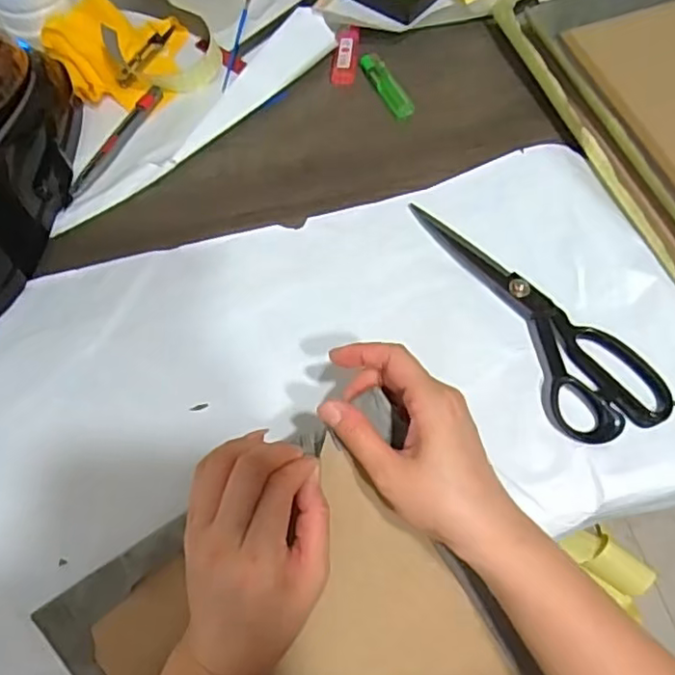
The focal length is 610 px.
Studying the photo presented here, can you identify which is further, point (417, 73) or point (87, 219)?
point (417, 73)

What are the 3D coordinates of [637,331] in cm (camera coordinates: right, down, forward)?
(22.6, -0.5, 45.8)

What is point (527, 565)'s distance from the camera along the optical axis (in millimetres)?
331

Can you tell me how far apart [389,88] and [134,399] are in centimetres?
37.6

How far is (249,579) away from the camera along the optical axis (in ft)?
0.995

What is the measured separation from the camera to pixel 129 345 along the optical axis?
0.477 meters

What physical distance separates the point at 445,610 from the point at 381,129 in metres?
0.415

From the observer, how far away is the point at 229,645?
1.058 ft

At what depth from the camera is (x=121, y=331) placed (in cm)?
48.4

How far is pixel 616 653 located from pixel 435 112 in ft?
1.517

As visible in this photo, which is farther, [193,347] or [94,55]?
[94,55]

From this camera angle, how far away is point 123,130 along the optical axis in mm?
579

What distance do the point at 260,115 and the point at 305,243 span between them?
155 millimetres

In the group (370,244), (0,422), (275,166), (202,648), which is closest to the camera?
(202,648)

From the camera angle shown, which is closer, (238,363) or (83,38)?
(238,363)

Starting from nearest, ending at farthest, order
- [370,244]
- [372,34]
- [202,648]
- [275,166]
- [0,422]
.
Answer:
[202,648]
[0,422]
[370,244]
[275,166]
[372,34]

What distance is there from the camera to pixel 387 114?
0.581 metres

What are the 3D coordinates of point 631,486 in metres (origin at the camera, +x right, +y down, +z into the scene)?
(0.200, 0.102, 0.416)

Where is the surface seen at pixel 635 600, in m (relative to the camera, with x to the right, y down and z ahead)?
(0.502, 0.442, 1.025)

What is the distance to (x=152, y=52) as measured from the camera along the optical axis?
0.627 metres

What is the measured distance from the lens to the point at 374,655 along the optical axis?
1.288ft

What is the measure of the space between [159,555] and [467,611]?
0.197m

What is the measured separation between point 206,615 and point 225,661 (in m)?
0.025
